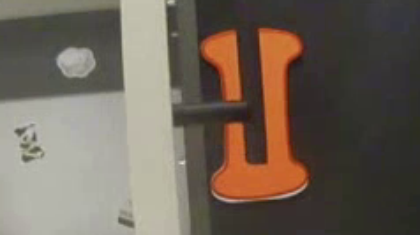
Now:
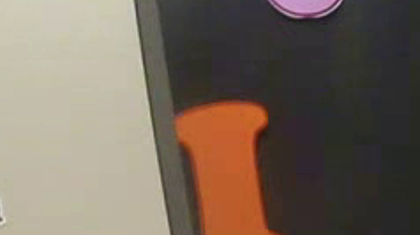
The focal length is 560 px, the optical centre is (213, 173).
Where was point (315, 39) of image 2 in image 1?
out of view
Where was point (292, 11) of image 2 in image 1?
out of view
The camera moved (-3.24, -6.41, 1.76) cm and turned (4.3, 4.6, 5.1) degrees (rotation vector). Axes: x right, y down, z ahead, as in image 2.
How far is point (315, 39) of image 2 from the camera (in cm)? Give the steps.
Match in image 1: out of view, so can't triangulate
Depth ≈ 90.8 cm
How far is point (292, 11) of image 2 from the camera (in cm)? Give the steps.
Match in image 1: out of view, so can't triangulate
Depth ≈ 90.3 cm
